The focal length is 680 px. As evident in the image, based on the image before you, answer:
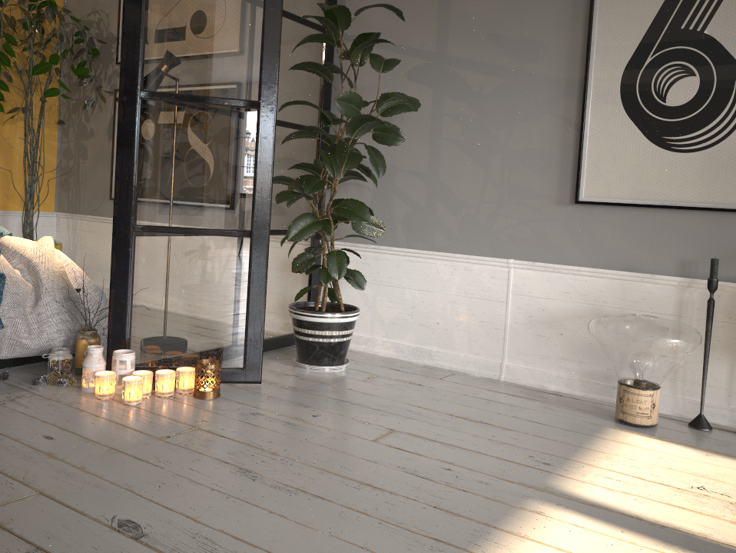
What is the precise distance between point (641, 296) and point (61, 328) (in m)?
2.56

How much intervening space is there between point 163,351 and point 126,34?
132 cm

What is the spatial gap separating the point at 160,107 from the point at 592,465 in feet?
7.05

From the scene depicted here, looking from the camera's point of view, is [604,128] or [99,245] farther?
[99,245]

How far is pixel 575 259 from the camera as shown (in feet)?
10.4

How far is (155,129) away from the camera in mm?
2803

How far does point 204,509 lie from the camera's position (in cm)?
182

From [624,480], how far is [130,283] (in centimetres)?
202

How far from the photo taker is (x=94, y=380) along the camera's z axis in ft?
8.77

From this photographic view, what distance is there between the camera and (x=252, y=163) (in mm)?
2893

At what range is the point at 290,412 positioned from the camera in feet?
8.75

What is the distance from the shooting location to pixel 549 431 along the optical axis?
8.63 ft

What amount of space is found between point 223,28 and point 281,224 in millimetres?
1160

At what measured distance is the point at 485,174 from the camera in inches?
133

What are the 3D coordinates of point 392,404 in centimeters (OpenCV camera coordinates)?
(10, 53, 285)

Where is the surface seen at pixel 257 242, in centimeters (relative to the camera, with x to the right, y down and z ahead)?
(-47, -15, 293)

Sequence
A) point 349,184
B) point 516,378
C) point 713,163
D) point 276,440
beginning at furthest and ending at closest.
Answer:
point 349,184
point 516,378
point 713,163
point 276,440

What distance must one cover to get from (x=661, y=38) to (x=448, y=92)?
1045mm

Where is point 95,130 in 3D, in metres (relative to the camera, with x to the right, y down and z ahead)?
(-2.06, -1.10, 5.10)

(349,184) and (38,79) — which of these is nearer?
(349,184)

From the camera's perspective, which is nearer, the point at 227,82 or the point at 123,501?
the point at 123,501

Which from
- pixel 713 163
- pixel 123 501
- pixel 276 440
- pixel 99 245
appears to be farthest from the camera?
pixel 99 245

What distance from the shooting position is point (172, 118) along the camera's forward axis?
2810 mm
